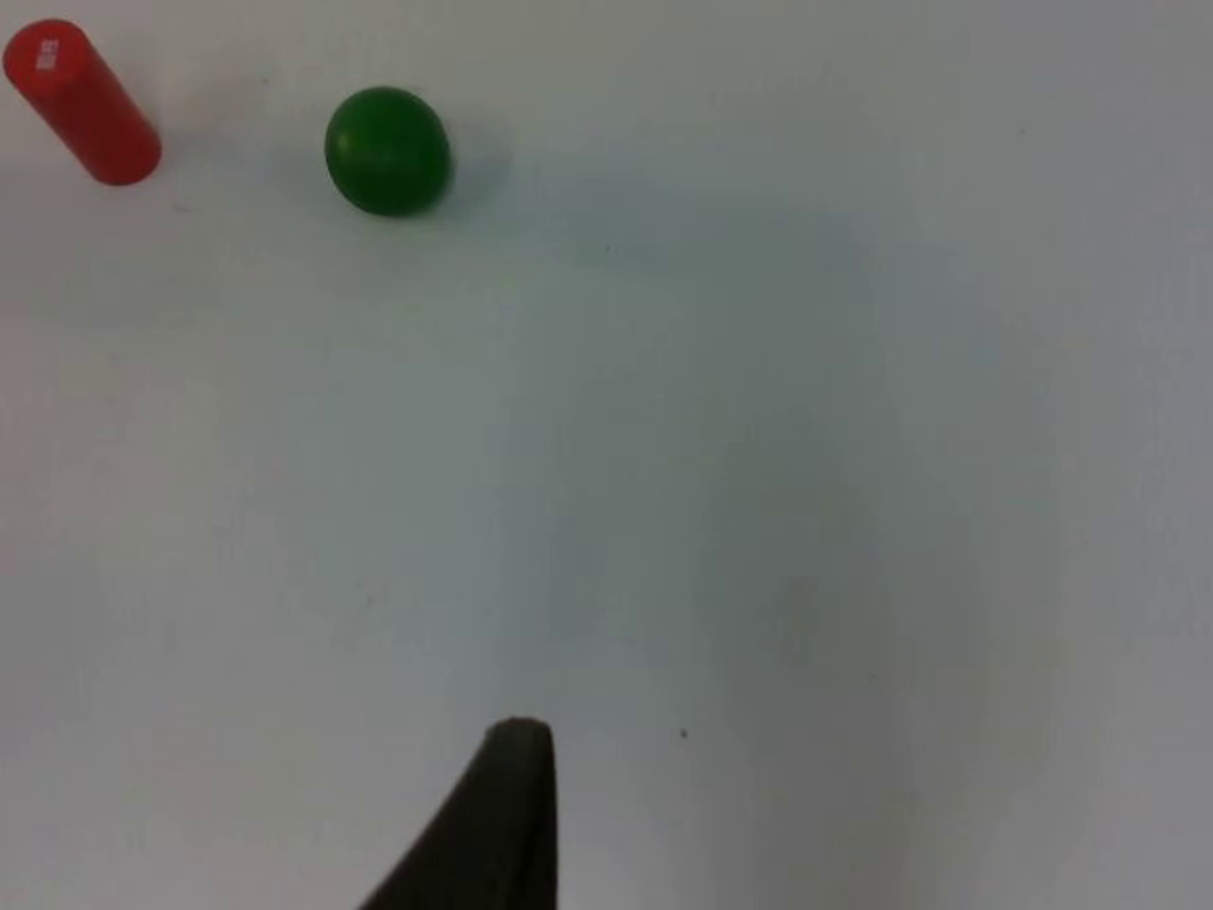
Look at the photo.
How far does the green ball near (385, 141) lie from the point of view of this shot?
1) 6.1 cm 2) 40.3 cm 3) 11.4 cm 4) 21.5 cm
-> 2
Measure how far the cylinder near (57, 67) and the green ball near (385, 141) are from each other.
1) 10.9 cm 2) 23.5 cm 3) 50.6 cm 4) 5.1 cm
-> 1
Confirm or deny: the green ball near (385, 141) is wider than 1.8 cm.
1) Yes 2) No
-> 1
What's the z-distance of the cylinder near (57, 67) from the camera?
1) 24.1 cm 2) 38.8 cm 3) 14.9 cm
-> 2
